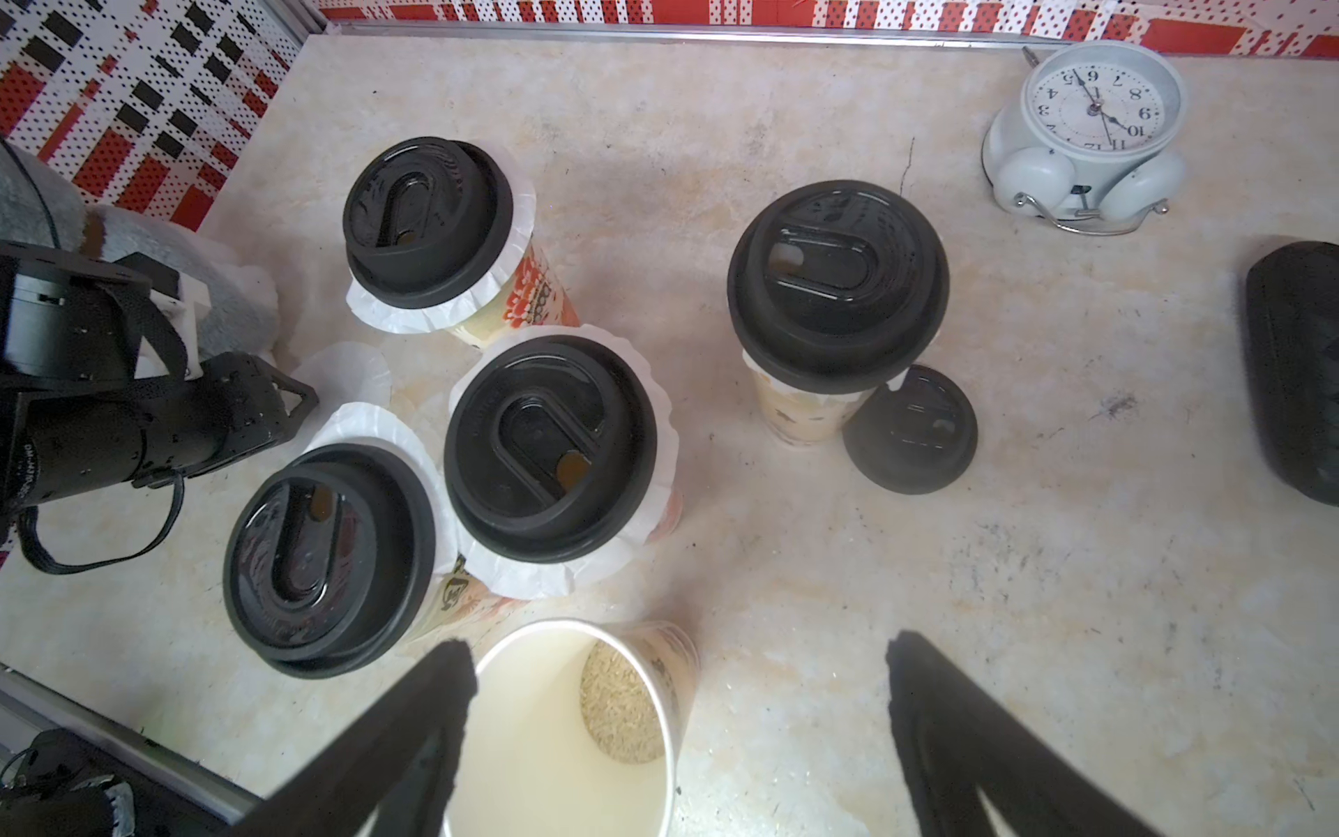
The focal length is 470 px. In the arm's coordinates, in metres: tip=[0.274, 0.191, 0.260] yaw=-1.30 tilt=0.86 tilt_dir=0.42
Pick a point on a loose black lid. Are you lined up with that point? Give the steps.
Loose black lid: pixel (909, 433)
Going straight down, the gripper lands at: (737, 634)
Gap right in the image ≈ 0.126 m
Gap up in the image ≈ 0.123 m
Image right, in the arm's axes = (cos(yaw), sin(yaw)) = (cos(-1.30), sin(-1.30)) = (0.267, -0.964)
Image up, in the arm's axes = (-sin(yaw), cos(yaw)) = (0.964, 0.267)
Move = gap right × image right + gap up × image up = 0.126 × (0.267, -0.964) + 0.123 × (0.964, 0.267) = (0.152, -0.089) m
Target = tip + move = (0.274, 0.191) + (0.152, -0.089) = (0.426, 0.102) m
Distance to move = √(0.152² + (-0.089)²) = 0.176 m
Lined up (within 0.02 m)? 0.176 ≥ 0.02, so no
